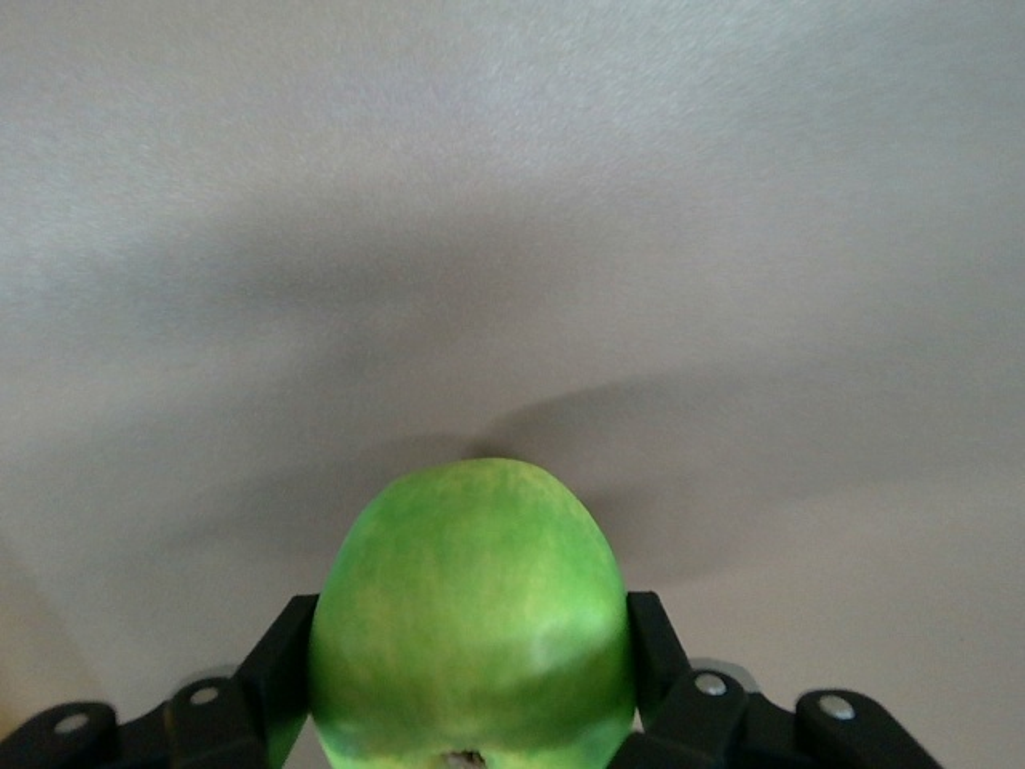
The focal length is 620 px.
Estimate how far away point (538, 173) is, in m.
0.171
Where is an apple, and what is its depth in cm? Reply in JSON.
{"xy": [471, 632], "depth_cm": 12.0}
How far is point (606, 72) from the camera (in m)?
0.162
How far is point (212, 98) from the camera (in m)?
0.164
